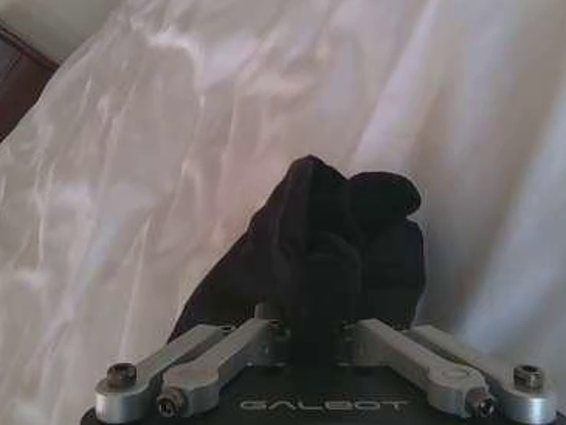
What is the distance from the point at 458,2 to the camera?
0.310m

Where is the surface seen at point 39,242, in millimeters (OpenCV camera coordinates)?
(-270, 33, 675)

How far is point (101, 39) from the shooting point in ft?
4.487

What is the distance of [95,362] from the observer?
421 mm

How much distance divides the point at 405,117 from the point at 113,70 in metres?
0.784

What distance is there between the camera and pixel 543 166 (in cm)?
22.9

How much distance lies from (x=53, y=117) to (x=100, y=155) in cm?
55.8

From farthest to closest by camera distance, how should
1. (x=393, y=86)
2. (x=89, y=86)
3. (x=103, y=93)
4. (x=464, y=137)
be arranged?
(x=89, y=86) → (x=103, y=93) → (x=393, y=86) → (x=464, y=137)

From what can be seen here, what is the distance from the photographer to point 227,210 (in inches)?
15.88

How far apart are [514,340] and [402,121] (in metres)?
0.134

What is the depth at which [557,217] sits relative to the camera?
21.5cm

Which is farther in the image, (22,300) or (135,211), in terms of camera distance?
(22,300)

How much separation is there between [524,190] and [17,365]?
1.557 feet

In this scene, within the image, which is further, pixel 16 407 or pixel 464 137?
pixel 16 407

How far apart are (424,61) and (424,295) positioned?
0.129 metres

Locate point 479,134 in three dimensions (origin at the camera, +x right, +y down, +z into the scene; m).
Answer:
(0.085, -0.034, 0.263)

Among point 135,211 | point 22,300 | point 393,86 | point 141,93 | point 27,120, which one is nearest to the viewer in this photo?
point 393,86

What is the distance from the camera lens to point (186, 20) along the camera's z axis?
73.1cm

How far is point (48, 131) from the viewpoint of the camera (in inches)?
43.44

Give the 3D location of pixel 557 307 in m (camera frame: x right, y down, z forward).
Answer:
(0.090, 0.031, 0.201)

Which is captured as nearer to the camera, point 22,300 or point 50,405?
point 50,405

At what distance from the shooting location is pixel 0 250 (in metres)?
0.810

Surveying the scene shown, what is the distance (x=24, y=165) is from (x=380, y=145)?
937 millimetres
